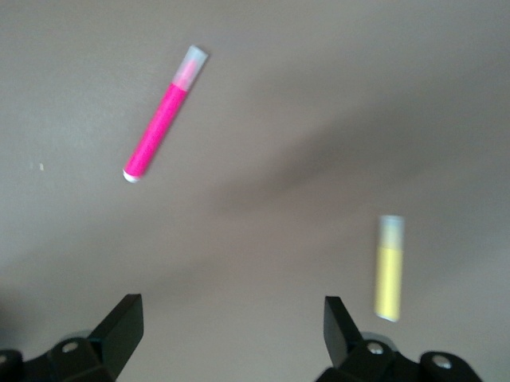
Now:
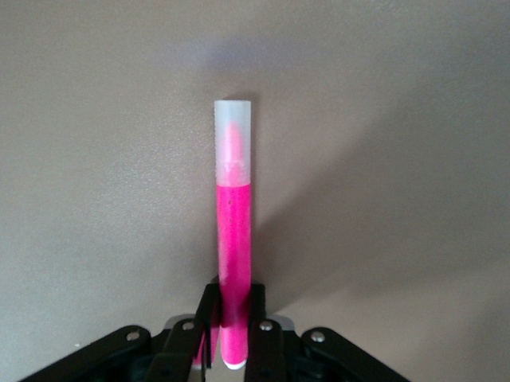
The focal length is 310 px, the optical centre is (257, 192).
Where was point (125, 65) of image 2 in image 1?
[104, 11]
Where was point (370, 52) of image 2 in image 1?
[224, 42]
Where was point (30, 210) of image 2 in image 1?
[27, 74]
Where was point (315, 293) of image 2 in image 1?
[181, 157]
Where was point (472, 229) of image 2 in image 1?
[258, 139]
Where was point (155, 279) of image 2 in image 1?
[95, 132]
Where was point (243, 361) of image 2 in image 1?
[136, 185]
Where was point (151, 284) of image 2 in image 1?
[92, 134]
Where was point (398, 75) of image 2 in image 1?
[235, 56]
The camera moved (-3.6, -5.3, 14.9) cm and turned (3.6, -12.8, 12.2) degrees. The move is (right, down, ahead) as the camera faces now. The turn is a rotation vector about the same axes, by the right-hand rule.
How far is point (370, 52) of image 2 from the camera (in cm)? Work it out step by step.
Same point in image 1: (224, 42)
Lens distortion: small
Without the rotation = (224, 42) rotated by (-3.6, 12.8, -12.2) degrees = (265, 69)
Parallax in x = 265 - 370 = -105 px
Pixels from centre = 265 - 257 = 8 px
Depth = (focal length * move right - pixels from centre * move ahead) / parallax = (310 * (-3.6) - 8 * 14.9) / (-105) = (-1116 - 119.2) / (-105) = -1235.2 / (-105) = 11.8 cm
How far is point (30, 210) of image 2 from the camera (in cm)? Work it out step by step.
Same point in image 1: (27, 74)
Lens distortion: small
Without the rotation = (27, 74) rotated by (-3.6, 12.8, -12.2) degrees = (108, 146)
Parallax in x = 108 - 30 = 78 px
Pixels from centre = 108 - 257 = -149 px
Depth = (focal length * move right - pixels from centre * move ahead) / parallax = (310 * (-3.6) - (-149) * 14.9) / 78 = (-1116 - (-2220.1)) / 78 = 1104.1 / 78 = 14.2 cm
